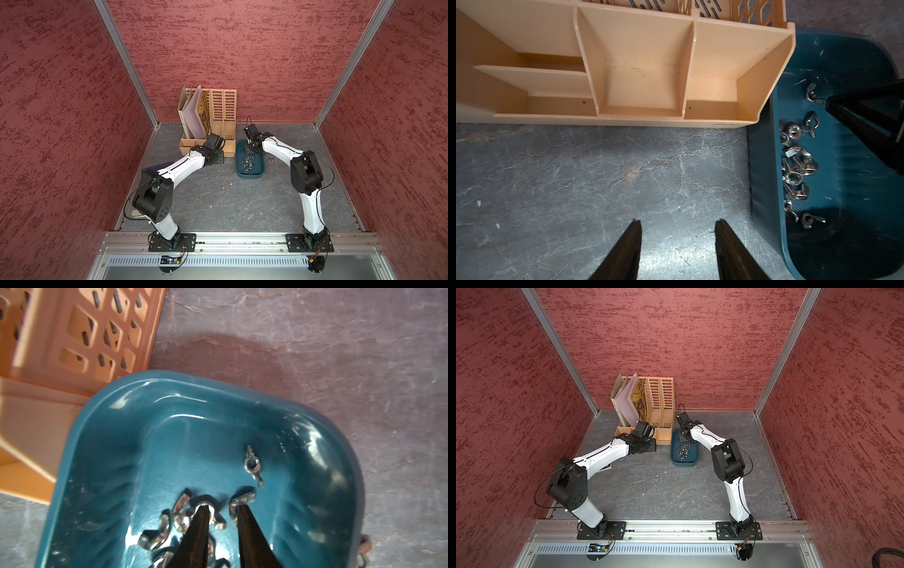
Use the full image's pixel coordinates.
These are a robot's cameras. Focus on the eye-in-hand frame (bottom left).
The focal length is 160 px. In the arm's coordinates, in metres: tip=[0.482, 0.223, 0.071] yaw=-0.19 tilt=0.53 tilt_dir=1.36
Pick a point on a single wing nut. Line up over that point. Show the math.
Single wing nut: at (251, 465)
Where the gripper would land: (221, 488)
Error right in the picture ≈ 0.028 m
Error up in the picture ≈ 0.020 m
Picture right, in the arm's axes = (cos(yaw), sin(yaw)) = (cos(-0.19), sin(-0.19)) = (0.982, -0.189)
Picture up, in the arm's axes = (-sin(yaw), cos(yaw)) = (0.189, 0.982)
Move = error right × picture right + error up × picture up = 0.028 × (0.982, -0.189) + 0.020 × (0.189, 0.982) = (0.031, 0.014) m
New position = tip + move = (0.482, 0.223) + (0.031, 0.014) = (0.513, 0.237) m
Length of the move = √(0.031² + 0.014²) = 0.034 m
Lined up before moving (within 0.02 m)? 0.034 ≥ 0.02, so no
